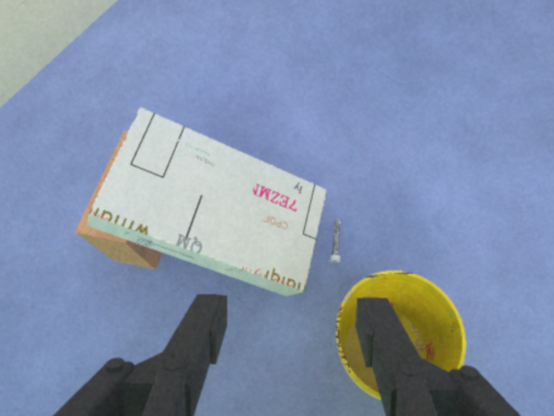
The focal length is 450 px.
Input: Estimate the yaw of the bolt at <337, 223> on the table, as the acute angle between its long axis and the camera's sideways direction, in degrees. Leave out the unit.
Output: 83
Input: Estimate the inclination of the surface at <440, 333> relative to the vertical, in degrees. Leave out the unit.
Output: 5
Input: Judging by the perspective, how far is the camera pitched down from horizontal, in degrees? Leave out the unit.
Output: 65
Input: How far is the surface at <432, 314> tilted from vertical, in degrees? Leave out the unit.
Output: 4
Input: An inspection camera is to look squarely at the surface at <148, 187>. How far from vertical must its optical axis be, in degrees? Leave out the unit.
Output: 30
